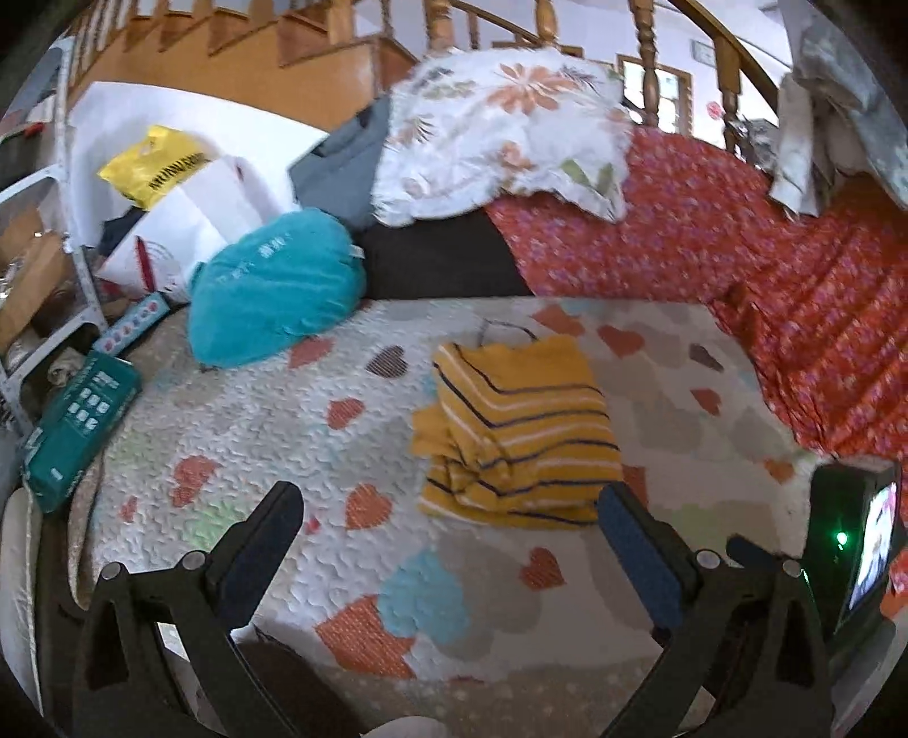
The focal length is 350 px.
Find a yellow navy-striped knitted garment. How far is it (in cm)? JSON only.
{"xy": [518, 441], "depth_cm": 33.9}
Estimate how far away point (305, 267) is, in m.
0.566
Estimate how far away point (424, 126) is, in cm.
48.9
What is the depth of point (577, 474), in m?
0.314
